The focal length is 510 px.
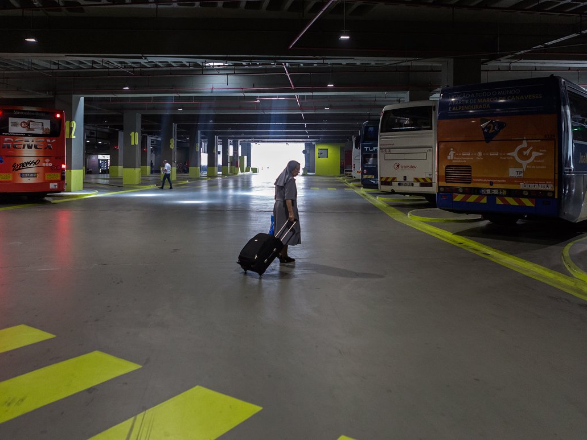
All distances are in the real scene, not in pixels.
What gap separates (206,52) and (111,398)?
50.2ft

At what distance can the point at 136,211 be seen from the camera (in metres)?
17.4

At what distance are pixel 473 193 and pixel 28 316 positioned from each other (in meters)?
10.1

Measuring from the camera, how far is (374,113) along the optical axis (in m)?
39.6

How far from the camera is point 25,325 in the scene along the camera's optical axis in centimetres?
517

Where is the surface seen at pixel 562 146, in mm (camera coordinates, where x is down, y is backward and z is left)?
(-1537, -10765, -5576)

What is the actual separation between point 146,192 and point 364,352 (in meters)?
26.1

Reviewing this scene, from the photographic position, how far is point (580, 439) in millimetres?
3202

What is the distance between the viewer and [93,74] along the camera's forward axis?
25.5 meters

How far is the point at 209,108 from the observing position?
117ft

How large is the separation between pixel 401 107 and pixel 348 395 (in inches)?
641

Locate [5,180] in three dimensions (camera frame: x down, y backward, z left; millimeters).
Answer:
(-1437, -18379, 10514)

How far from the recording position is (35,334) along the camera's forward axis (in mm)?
4903

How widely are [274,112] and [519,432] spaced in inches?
1373

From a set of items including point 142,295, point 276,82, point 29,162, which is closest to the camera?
point 142,295

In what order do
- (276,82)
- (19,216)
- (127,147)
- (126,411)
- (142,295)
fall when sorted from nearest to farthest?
(126,411)
(142,295)
(19,216)
(276,82)
(127,147)

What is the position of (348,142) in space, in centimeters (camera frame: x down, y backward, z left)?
(-1167, -7664, -825)

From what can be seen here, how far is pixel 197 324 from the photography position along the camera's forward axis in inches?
209

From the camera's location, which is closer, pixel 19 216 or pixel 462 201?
pixel 462 201

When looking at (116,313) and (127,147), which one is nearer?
(116,313)

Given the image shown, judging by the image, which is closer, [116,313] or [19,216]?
[116,313]

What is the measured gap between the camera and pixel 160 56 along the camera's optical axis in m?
17.3

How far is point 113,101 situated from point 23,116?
16.5 metres
